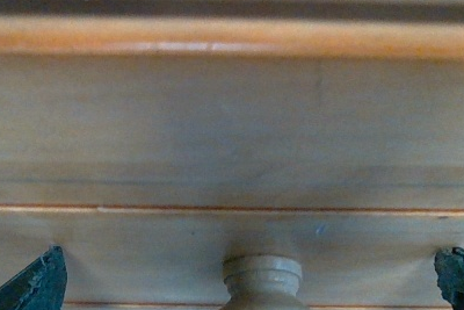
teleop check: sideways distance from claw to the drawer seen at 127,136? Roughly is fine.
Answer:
Left by 0.02 metres.
